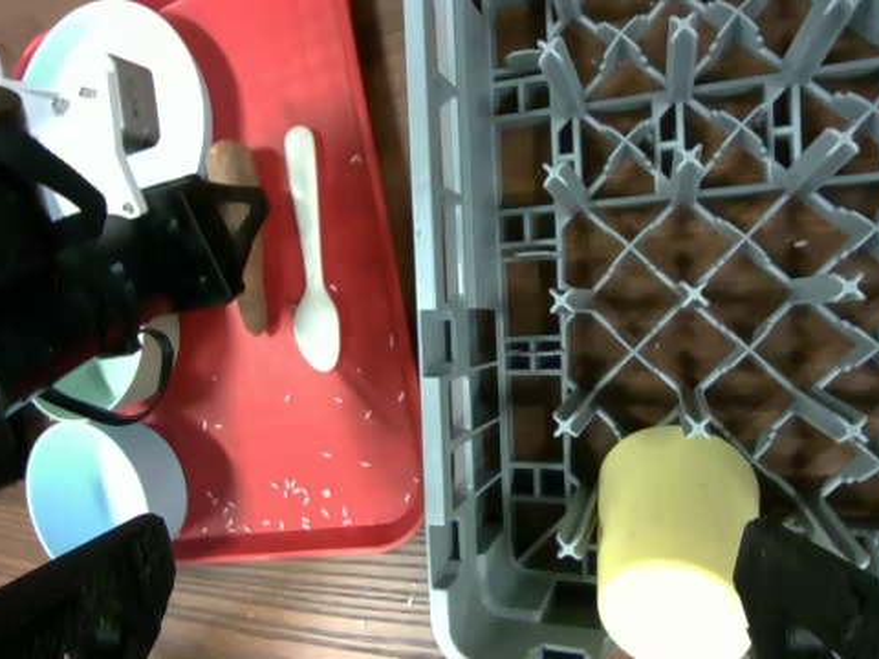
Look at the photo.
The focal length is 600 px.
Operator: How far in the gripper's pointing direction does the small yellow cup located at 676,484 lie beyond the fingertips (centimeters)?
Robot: About 13.1 cm.
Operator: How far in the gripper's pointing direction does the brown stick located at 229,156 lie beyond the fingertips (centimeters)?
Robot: About 31.3 cm.
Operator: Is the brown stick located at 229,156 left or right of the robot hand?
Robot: Left.
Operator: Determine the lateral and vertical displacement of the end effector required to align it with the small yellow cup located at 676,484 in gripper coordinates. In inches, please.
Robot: Right: 3.7 in; down: 3.7 in.
